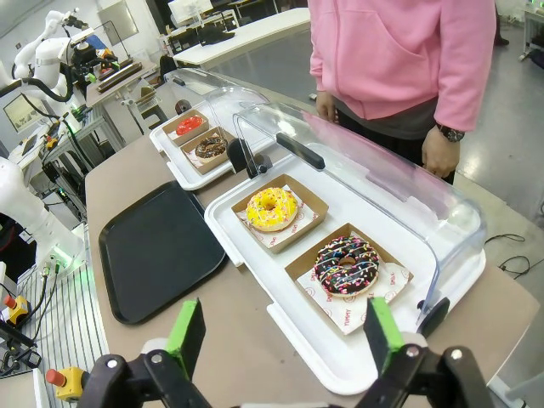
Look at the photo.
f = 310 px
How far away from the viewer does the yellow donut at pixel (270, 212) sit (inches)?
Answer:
21.4 inches, roughly.
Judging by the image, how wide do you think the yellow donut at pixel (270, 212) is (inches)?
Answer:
Somewhere near 3.6 inches.
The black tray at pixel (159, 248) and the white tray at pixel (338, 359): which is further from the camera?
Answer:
That's the black tray.
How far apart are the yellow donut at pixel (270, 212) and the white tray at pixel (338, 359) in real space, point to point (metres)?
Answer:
approx 0.279 metres
